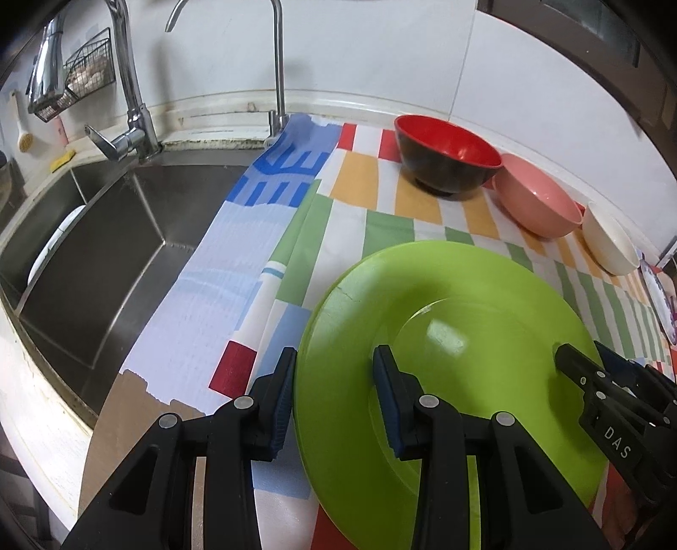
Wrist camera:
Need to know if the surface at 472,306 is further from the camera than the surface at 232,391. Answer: yes
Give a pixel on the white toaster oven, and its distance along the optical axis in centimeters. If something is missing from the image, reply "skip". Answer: skip
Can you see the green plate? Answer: yes
